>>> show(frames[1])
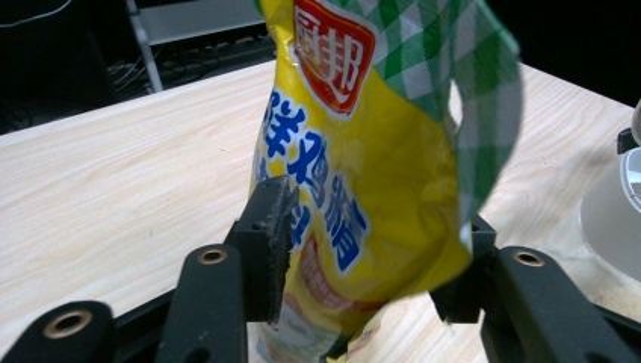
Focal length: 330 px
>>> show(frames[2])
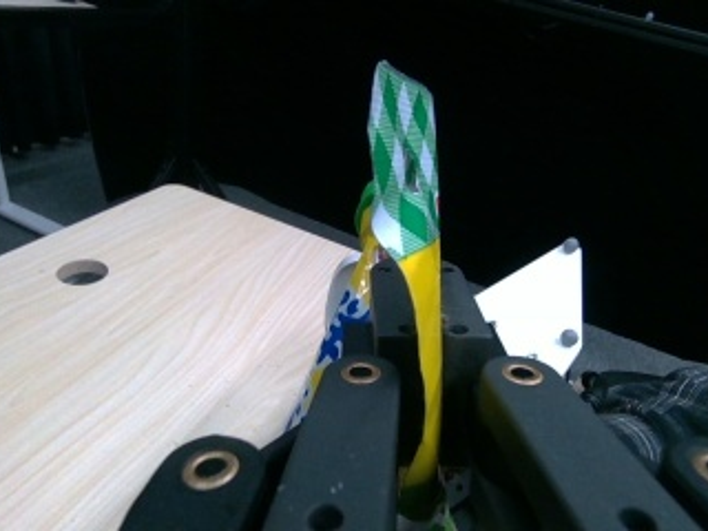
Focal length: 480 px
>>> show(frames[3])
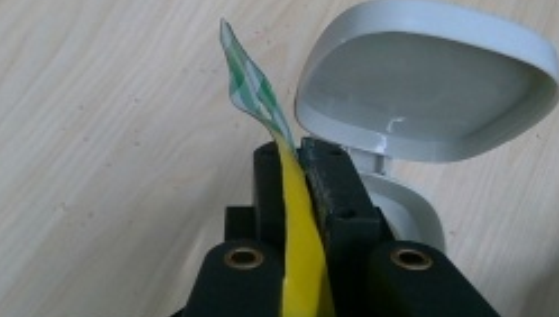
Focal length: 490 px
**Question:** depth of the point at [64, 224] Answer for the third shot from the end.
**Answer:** ~10 inches.

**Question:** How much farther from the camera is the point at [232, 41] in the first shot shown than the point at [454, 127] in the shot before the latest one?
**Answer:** 31 inches.

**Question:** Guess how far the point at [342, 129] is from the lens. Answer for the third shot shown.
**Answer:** ~8 inches.

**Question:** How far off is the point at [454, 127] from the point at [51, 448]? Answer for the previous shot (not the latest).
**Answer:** ~46 inches.

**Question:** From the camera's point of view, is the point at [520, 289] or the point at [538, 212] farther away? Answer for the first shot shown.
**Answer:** The point at [538, 212].

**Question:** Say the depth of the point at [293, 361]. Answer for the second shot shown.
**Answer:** ~19 inches.

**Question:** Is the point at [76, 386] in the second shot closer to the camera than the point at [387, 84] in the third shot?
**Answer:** No.

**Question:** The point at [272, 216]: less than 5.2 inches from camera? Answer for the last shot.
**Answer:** Yes.

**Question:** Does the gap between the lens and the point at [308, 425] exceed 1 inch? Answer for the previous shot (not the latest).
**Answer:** Yes.

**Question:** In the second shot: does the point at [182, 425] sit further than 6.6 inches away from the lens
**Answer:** Yes.

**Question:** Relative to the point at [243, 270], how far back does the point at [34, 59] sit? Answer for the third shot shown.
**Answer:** ~8 inches.

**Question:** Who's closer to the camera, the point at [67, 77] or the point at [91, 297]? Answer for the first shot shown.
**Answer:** The point at [91, 297].

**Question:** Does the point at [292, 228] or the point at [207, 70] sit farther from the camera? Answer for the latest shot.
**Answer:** The point at [207, 70].

